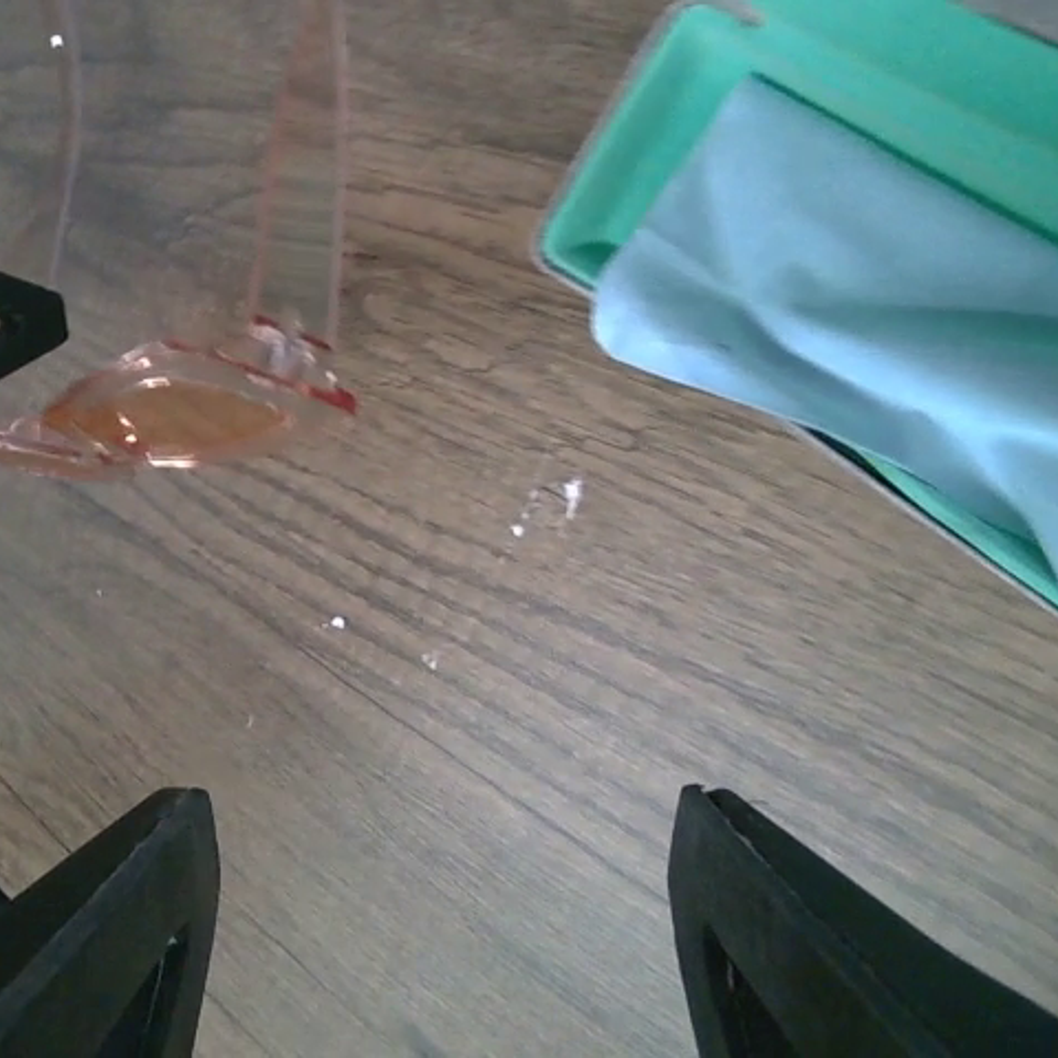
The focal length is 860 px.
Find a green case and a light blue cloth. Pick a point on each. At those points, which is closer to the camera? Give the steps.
Green case: at (1015, 120), depth ≈ 14.6 cm
Light blue cloth: at (810, 281), depth ≈ 18.4 cm
Compare the depths: 14.6 < 18.4
Answer: green case
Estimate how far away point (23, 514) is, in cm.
34.2
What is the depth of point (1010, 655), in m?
0.176
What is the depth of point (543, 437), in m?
0.226
